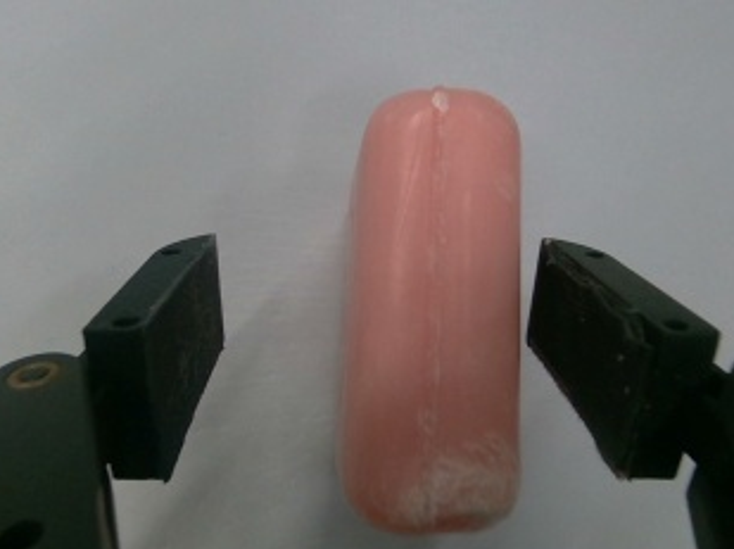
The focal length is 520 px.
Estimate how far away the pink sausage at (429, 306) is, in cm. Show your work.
Actual size: about 7.5 cm
Endpoints: (429, 91), (429, 531)
Size in pixels = 531 - 91 = 440 px
Depth = focal length * actual size / size in pixels = 520 * 7.5 / 440 = 8.9 cm
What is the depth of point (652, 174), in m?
0.149
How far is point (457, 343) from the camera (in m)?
0.084
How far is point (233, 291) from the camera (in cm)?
13.9
